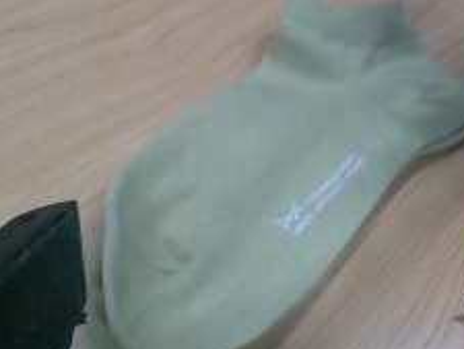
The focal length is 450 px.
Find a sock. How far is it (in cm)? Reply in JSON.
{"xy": [248, 188], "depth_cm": 17.0}
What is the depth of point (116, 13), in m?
0.214
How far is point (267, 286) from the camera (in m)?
0.151
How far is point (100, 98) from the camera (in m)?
0.186
